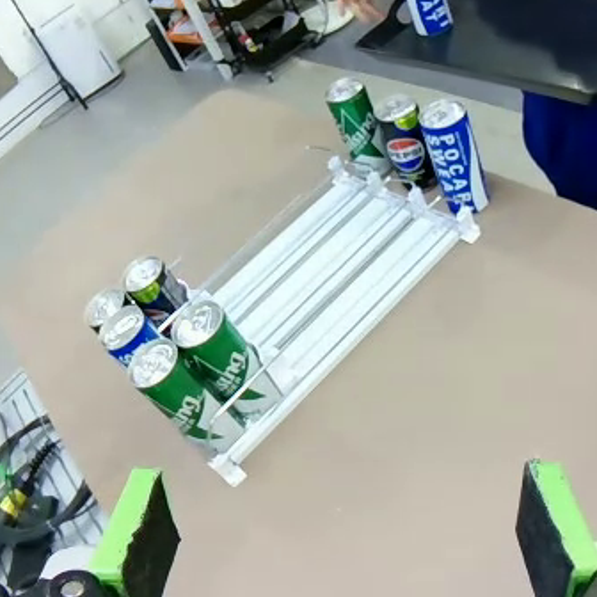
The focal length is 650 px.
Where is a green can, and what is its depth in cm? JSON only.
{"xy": [349, 100], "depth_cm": 75.1}
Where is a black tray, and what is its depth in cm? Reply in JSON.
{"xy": [542, 29], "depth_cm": 72.7}
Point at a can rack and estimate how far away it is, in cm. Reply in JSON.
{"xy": [317, 278], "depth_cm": 74.1}
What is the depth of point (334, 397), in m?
0.630
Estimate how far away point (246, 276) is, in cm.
78.6
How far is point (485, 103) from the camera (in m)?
2.391
